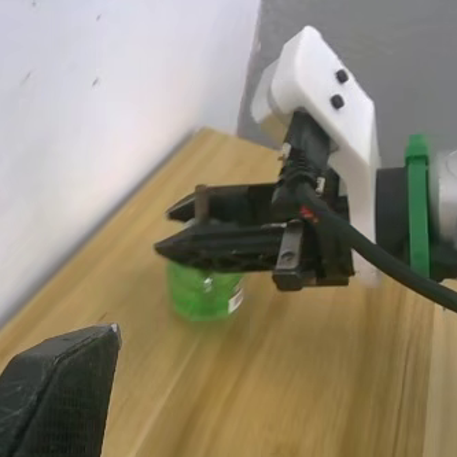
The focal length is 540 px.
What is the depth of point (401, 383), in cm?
31.0
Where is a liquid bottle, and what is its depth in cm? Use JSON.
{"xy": [205, 293], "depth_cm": 31.3}
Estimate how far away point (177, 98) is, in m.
0.44
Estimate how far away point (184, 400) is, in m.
0.27
